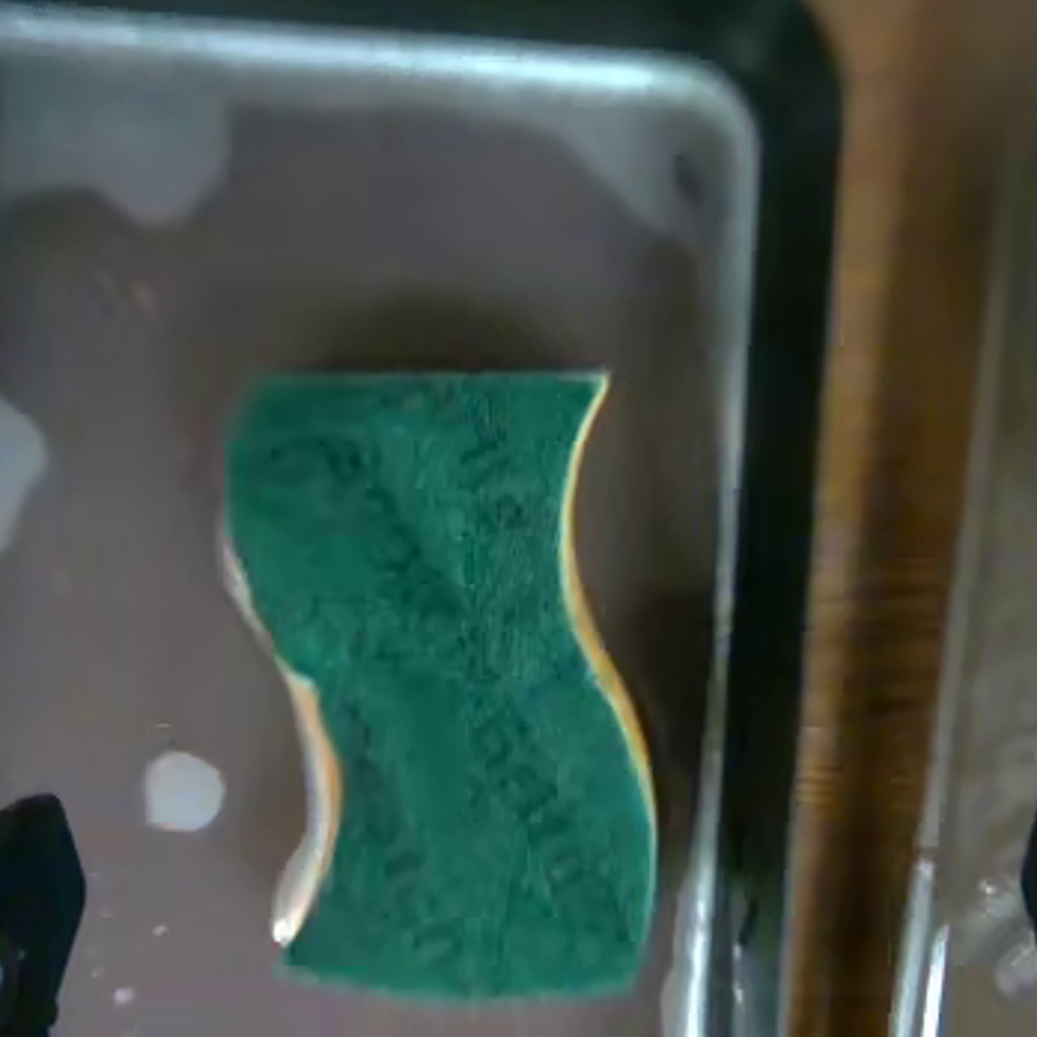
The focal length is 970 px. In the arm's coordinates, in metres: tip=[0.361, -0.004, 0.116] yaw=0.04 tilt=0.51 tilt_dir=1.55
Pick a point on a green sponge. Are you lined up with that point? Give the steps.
Green sponge: at (475, 856)
Spot straight below the gripper: (541, 710)
Error right in the image ≈ -0.012 m
Error up in the image ≈ -0.027 m
Image right, in the arm's axes = (cos(yaw), sin(yaw)) = (cos(0.04), sin(0.04)) = (0.999, 0.040)
Image up, in the arm's axes = (-sin(yaw), cos(yaw)) = (-0.040, 0.999)
Move = error right × image right + error up × image up = -0.012 × (0.999, 0.040) + (-0.027) × (-0.040, 0.999) = (-0.011, -0.027) m
Target = tip + move = (0.361, -0.004) + (-0.011, -0.027) = (0.350, -0.031) m
Length of the move = √((-0.011)² + (-0.027)²) = 0.029 m
Lined up (within 0.02 m)? 0.029 ≥ 0.02, so no
